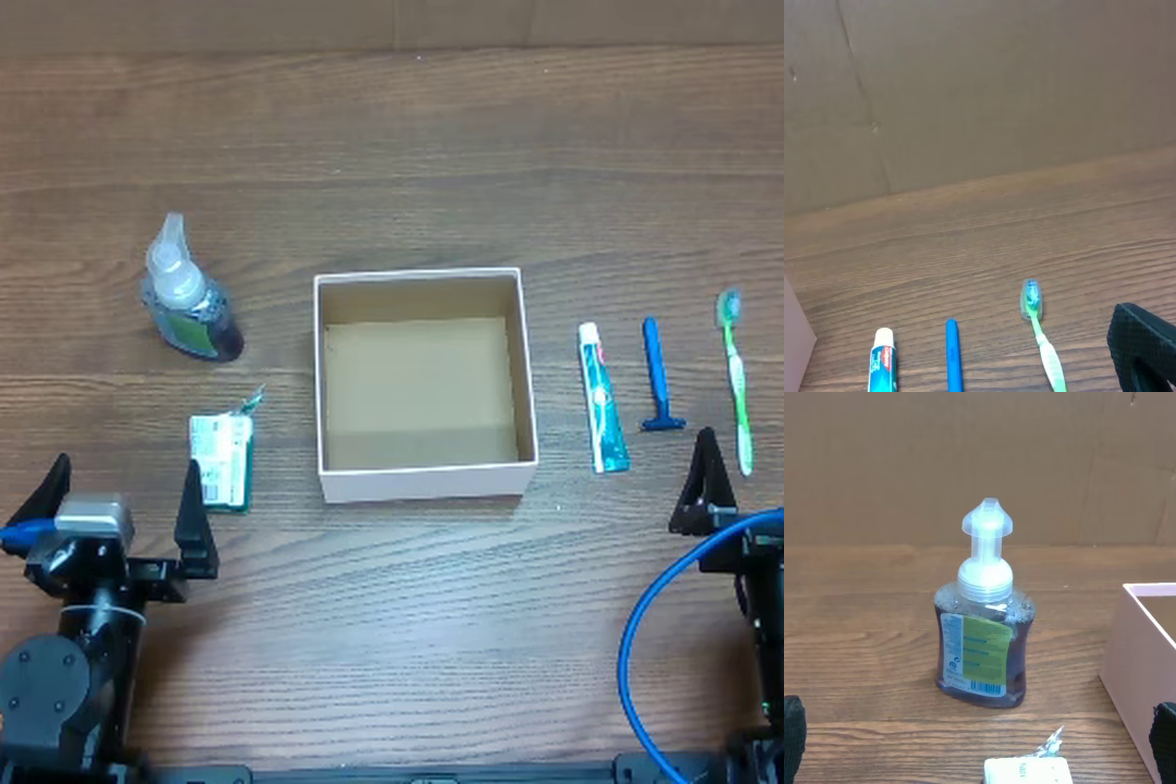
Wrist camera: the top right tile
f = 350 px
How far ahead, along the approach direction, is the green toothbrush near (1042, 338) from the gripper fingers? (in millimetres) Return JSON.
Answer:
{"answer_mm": 146}
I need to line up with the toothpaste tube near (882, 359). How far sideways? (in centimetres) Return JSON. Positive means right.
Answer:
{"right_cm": -4.6}
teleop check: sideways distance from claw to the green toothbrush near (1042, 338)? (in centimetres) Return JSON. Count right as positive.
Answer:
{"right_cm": 8.7}
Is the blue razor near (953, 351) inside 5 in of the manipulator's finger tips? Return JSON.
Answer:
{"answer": false}
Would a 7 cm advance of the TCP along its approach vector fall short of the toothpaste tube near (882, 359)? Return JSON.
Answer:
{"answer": true}
